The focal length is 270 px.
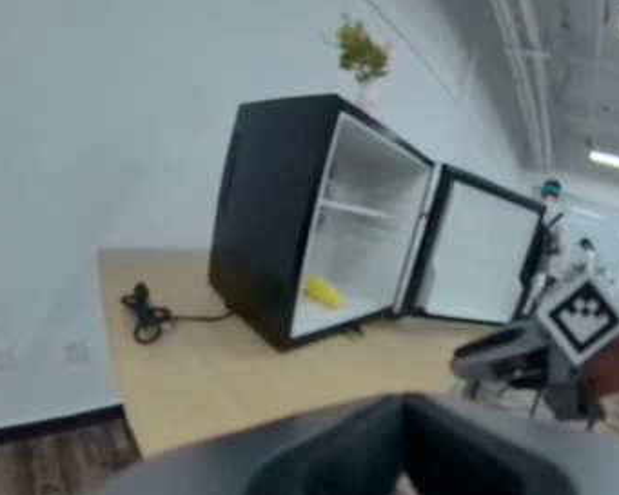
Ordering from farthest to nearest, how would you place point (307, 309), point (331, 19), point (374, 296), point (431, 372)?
point (331, 19) → point (374, 296) → point (307, 309) → point (431, 372)

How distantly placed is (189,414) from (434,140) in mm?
2201

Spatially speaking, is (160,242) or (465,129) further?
(465,129)

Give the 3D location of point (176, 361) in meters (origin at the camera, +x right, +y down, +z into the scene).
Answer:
(-0.237, 0.190, 0.460)

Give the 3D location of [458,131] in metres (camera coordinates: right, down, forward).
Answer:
(1.282, -1.091, 2.118)

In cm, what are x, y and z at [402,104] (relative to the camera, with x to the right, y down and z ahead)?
(53.6, -92.3, 155.6)

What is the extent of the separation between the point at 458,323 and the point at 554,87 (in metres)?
4.200

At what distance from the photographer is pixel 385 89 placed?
4.709ft

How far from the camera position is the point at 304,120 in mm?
458

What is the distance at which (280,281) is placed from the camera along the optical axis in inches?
19.66

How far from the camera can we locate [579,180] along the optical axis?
325.8 cm

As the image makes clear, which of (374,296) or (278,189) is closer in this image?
(278,189)

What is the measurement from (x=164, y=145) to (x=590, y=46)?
4251 millimetres

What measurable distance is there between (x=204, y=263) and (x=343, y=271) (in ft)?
1.528

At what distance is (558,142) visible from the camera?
139.98 inches

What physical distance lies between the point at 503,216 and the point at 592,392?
630 millimetres

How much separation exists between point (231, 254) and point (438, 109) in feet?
6.452

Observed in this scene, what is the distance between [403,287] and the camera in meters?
0.742

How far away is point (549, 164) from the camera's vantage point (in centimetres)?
362.5

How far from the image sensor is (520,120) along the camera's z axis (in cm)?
340.6

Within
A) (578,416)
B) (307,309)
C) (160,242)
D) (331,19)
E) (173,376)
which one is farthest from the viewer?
(331,19)

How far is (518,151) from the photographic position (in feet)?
12.212

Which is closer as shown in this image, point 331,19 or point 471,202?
point 471,202
